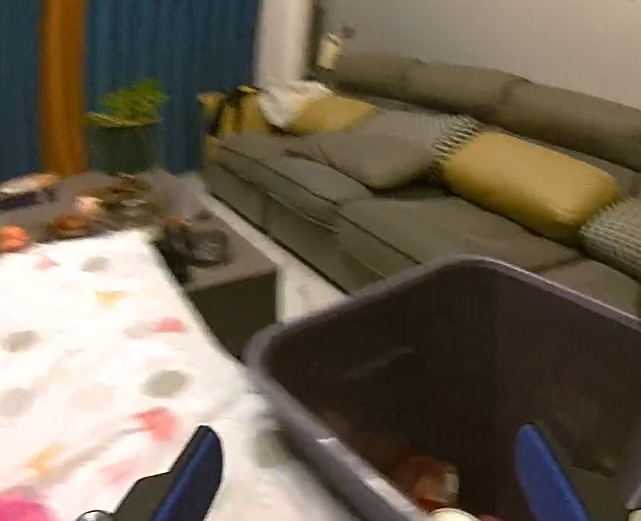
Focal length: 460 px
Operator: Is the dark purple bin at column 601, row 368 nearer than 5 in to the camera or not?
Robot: no
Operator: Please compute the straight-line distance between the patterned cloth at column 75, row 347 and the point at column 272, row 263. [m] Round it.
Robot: It's about 0.71 m.
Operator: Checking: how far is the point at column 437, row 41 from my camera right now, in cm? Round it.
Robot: I'd say 226 cm.
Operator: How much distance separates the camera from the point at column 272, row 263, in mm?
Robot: It's about 1020 mm away.
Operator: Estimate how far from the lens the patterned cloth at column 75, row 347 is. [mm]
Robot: 316 mm, roughly.
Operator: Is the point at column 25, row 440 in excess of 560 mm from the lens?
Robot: no
